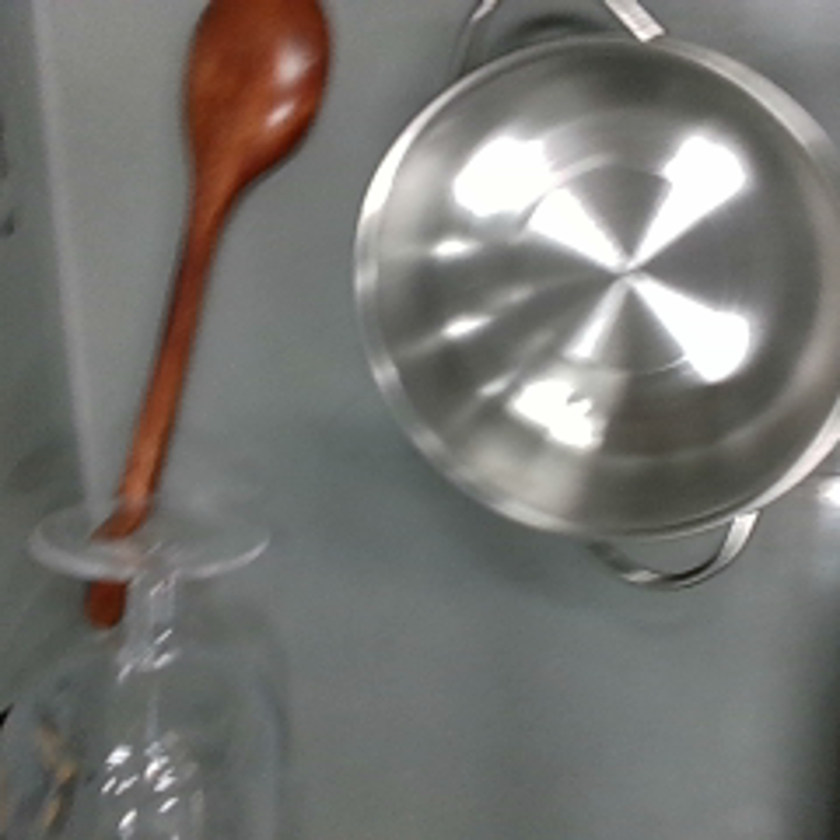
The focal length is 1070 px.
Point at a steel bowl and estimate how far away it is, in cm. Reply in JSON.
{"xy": [617, 288], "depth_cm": 30.0}
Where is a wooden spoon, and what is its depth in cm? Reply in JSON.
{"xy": [260, 50], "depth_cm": 29.8}
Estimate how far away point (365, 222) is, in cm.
25.8
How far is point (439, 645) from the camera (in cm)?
34.9
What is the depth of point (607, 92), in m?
0.273
